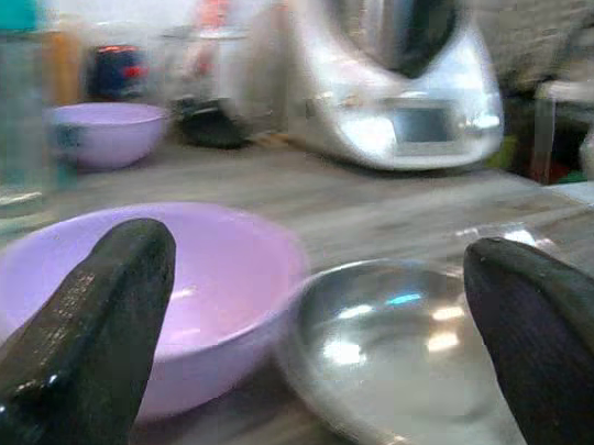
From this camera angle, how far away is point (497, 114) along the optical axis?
65.4 cm

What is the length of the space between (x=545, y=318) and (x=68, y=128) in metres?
0.51

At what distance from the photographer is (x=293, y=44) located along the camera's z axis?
615 mm

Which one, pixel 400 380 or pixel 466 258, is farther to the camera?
pixel 400 380

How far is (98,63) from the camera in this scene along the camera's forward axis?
599 mm

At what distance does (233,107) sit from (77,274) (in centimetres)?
65.6

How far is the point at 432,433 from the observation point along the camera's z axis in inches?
7.92

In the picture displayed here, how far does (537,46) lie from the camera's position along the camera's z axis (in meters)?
0.81

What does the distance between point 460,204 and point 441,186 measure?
71 millimetres

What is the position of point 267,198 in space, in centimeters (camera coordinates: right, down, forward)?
(-3.2, -2.6, 47.8)

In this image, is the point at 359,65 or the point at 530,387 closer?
the point at 530,387

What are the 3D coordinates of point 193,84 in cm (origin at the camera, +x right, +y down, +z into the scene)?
(-15.7, -20.9, 66.3)

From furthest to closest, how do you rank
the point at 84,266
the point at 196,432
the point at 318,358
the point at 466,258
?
the point at 318,358 > the point at 196,432 > the point at 466,258 > the point at 84,266

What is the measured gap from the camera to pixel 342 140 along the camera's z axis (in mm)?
558

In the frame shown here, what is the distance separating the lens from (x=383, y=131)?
57.4cm

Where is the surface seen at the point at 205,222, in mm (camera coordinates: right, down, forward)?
(-55, 0, 264)

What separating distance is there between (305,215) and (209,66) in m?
0.35

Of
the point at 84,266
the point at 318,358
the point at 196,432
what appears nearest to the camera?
the point at 84,266

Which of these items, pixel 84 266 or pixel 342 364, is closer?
pixel 84 266

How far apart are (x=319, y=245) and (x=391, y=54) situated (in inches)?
14.08

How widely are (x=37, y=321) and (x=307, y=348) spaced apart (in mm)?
162

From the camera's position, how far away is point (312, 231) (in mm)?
406

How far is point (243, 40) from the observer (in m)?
0.69
